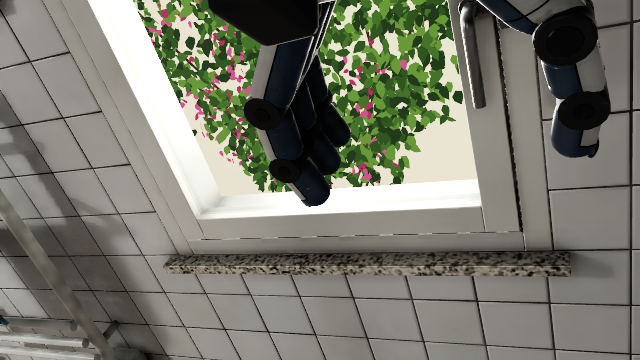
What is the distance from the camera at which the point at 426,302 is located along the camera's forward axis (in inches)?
33.08

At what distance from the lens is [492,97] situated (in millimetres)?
613

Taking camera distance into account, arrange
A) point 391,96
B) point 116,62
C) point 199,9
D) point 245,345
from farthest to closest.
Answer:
point 199,9 → point 391,96 → point 245,345 → point 116,62

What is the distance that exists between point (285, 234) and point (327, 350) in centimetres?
28.6

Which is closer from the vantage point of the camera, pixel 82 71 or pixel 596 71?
pixel 596 71

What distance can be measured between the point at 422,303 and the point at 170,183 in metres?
0.459

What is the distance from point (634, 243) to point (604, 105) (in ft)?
1.819

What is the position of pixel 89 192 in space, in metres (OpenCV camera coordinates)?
(-0.423, 0.023, 0.957)

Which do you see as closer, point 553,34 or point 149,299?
point 553,34

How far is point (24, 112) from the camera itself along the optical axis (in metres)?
0.892

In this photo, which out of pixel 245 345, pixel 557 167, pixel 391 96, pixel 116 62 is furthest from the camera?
pixel 391 96

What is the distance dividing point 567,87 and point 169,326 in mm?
1076

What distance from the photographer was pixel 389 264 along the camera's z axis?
0.783 m

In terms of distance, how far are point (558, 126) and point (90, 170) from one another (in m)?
0.864

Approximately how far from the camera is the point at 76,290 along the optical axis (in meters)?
1.168

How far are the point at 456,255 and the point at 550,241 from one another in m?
0.128

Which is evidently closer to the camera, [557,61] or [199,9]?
[557,61]

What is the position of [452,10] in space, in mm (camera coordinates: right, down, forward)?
(145, -186, 573)

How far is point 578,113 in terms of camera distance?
21.0cm

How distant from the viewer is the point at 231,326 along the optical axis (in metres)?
1.052

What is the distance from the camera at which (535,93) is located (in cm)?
59.9

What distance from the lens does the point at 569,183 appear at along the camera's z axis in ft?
2.122

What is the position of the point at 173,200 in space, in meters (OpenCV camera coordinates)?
(-0.250, 0.035, 0.890)
